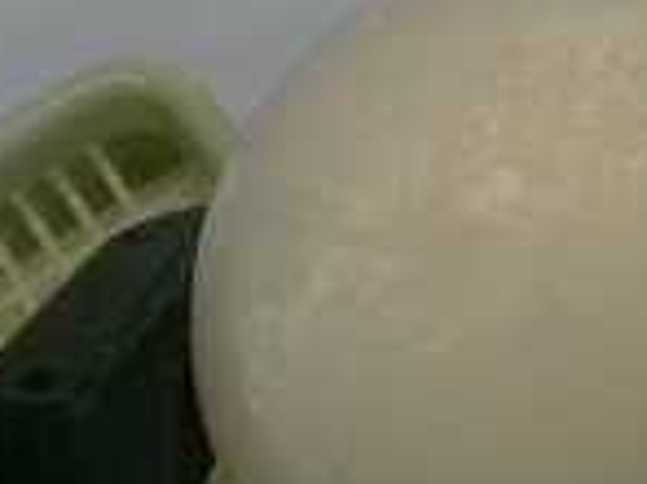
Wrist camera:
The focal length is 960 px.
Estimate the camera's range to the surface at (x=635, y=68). 0.075m.
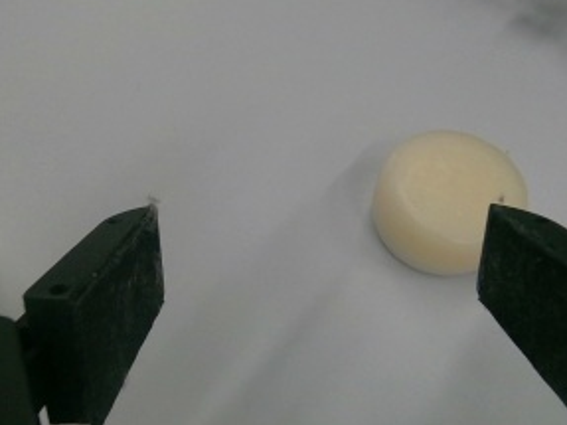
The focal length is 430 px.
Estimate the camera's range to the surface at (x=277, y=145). 0.243m.
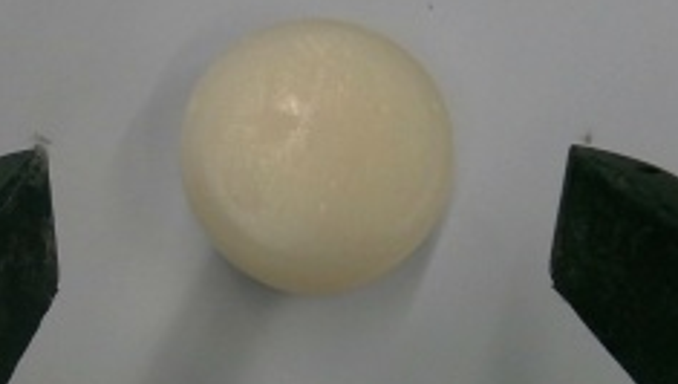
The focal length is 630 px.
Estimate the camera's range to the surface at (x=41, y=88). 0.175m.
